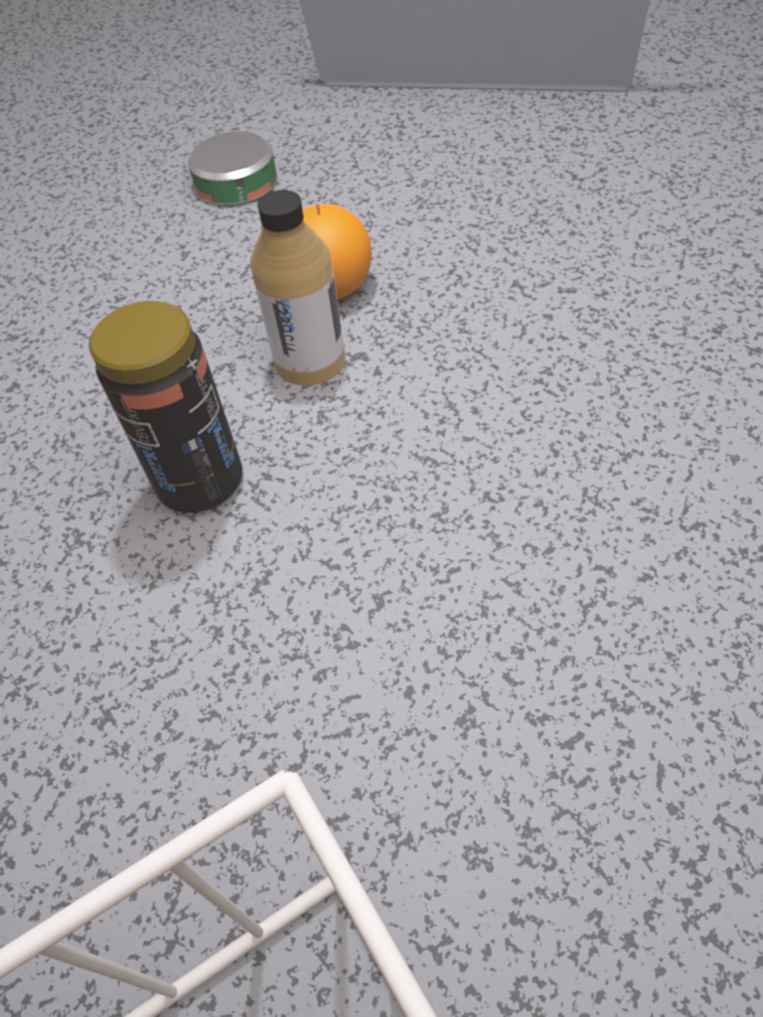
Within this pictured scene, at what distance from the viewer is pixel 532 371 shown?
62.4 cm

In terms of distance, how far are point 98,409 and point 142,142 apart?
41.0cm

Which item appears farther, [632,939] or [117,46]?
[117,46]

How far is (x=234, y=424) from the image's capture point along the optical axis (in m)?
0.614

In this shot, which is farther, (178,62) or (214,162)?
(178,62)

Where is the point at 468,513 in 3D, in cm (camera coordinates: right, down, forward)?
(6.0, 0.4, 54.7)

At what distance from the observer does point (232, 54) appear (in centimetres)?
99.2

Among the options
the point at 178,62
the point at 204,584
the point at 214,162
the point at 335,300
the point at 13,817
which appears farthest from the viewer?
the point at 178,62

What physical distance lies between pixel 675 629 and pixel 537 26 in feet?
2.123

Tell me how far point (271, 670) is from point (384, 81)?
724 millimetres

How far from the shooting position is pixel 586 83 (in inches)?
34.07

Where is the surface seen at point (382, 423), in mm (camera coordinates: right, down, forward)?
(1, -65, 603)

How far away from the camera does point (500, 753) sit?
448mm

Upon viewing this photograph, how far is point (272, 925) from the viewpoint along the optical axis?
1.299ft

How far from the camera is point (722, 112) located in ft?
2.717

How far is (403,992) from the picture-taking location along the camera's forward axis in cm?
23.7

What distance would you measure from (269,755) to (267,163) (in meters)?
0.581
